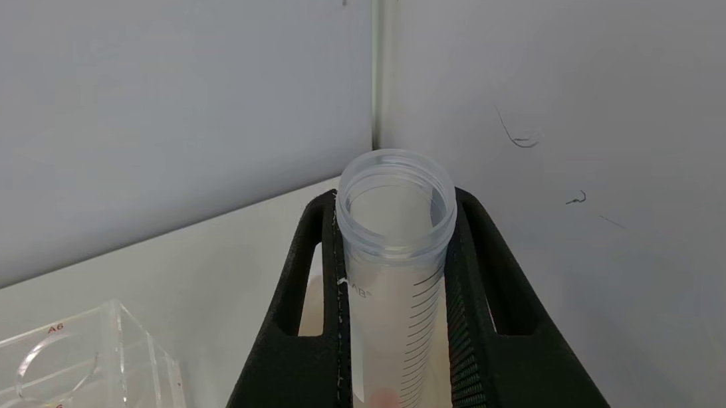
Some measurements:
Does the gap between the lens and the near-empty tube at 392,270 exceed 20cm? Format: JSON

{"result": false}

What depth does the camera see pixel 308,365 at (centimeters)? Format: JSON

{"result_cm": 7.5}

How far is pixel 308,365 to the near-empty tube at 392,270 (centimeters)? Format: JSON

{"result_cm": 3.8}

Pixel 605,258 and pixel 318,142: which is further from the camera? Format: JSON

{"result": "pixel 318,142"}

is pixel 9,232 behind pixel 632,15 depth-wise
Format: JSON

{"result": true}

